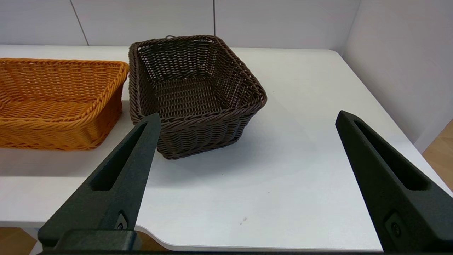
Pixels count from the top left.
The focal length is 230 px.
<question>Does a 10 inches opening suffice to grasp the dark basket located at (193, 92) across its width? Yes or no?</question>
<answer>Yes</answer>
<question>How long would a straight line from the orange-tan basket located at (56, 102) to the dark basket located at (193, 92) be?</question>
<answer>Around 11.4 inches</answer>
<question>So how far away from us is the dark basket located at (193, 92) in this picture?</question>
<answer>Around 20.1 inches</answer>
